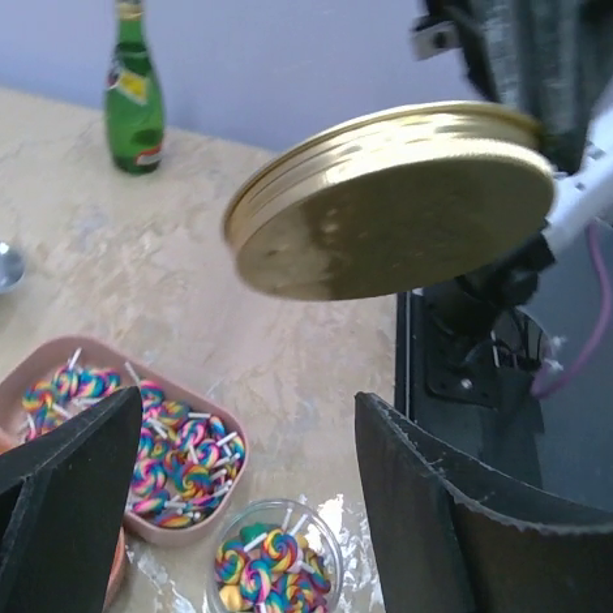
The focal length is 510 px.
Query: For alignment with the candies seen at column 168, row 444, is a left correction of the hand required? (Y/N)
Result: Y.
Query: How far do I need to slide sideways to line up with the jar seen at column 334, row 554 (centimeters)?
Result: Right: 4.8 cm.
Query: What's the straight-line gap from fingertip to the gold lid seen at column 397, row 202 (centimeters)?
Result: Approximately 7.1 cm.
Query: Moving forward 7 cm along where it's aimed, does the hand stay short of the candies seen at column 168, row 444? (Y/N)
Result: Y.
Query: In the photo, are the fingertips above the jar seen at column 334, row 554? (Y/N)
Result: Y.
